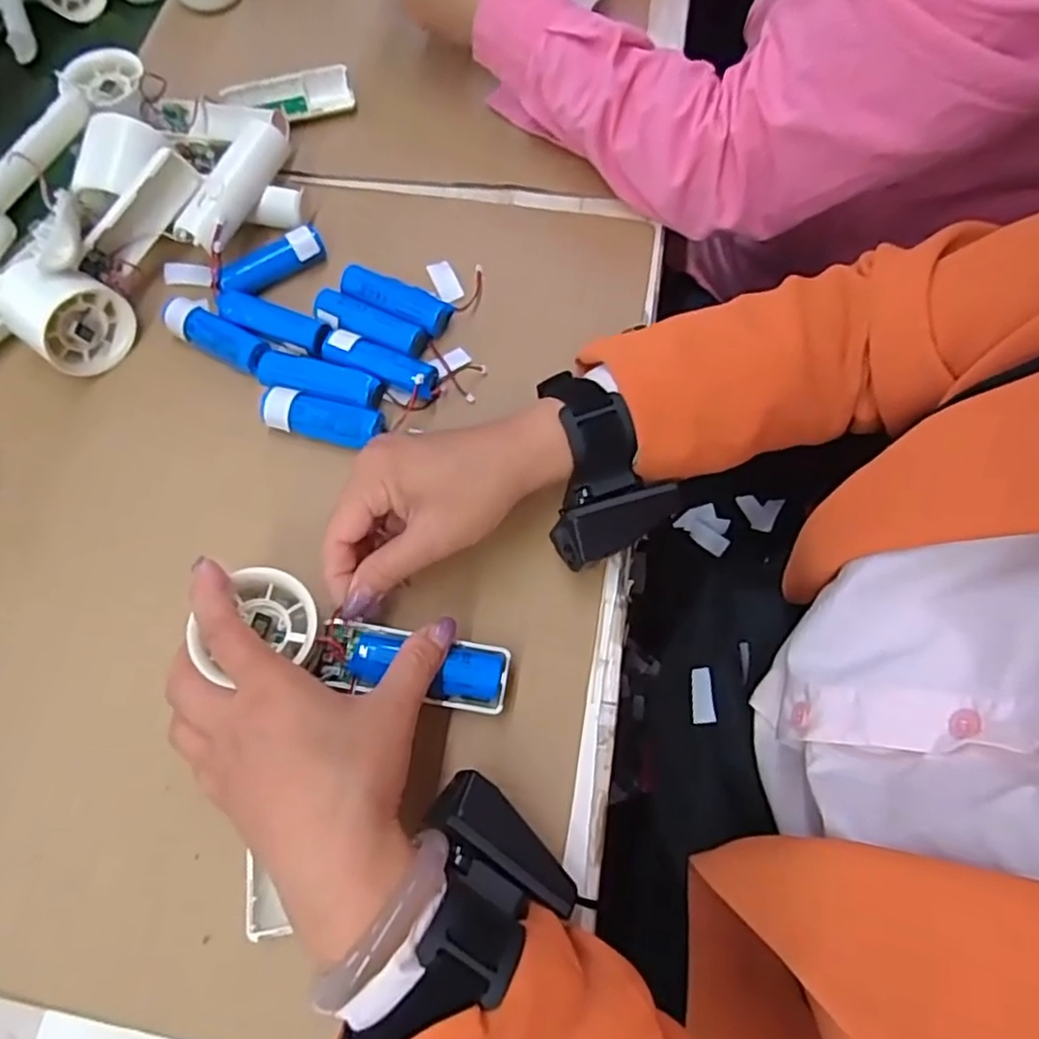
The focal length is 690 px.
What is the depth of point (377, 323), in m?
0.43
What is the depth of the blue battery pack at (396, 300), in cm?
45.0
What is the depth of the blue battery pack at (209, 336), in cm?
43.9
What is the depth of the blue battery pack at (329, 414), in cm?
41.3
